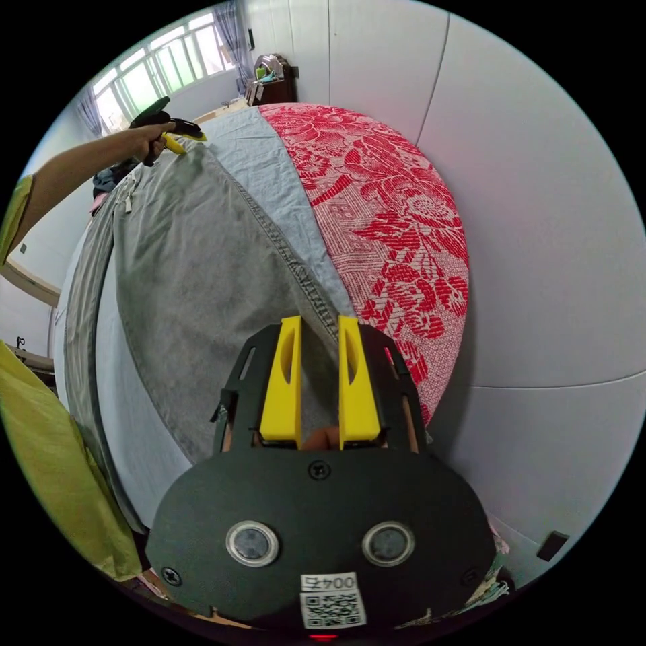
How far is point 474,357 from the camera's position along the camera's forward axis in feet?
1.628

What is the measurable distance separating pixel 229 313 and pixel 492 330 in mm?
628

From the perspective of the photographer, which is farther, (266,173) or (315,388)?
(266,173)

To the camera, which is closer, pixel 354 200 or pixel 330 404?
pixel 330 404

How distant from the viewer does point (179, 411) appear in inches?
8.63

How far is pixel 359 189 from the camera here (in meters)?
0.307

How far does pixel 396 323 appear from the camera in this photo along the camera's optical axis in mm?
248

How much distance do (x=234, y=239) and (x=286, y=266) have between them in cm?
12.6

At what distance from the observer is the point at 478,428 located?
1.750 feet

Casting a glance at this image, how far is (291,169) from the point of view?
0.325 meters

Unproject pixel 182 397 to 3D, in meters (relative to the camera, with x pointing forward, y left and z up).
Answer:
(0.225, 0.214, -0.103)

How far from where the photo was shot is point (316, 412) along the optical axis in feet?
0.709

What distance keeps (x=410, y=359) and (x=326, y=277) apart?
0.523 ft

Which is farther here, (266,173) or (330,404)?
(266,173)

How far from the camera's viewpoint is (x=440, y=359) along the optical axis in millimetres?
232

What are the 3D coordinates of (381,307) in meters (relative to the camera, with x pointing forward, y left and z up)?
(0.253, -0.080, 0.030)

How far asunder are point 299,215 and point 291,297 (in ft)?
0.497

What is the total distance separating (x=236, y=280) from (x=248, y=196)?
17.8 centimetres

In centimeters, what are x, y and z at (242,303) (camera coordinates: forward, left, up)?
(25.3, 11.7, 3.6)

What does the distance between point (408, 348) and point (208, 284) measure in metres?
0.317

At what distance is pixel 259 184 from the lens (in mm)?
319
